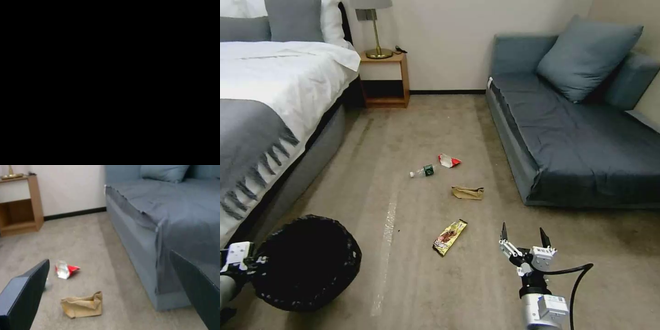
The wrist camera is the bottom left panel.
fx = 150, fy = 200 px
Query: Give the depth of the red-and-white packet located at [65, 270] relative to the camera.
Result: Approximately 89.4 centimeters.
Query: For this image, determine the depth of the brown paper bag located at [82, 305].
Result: Approximately 64.3 centimeters.
